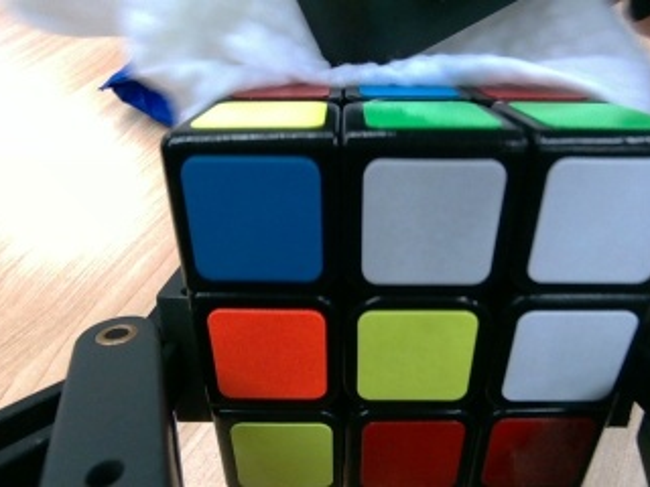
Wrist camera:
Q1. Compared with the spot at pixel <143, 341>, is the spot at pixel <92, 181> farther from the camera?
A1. Yes.

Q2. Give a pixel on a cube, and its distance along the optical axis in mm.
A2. <427, 305>, 63 mm

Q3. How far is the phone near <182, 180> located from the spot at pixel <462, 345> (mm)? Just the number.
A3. Not visible.

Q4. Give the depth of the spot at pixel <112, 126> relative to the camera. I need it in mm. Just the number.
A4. 268

